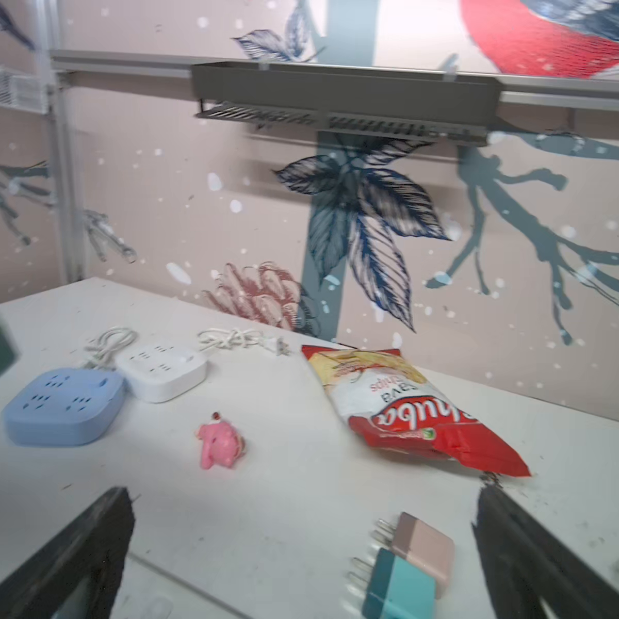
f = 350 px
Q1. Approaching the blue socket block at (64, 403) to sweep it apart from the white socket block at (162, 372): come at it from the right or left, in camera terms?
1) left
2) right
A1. 2

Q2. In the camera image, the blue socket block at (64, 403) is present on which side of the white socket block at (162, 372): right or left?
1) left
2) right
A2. 1

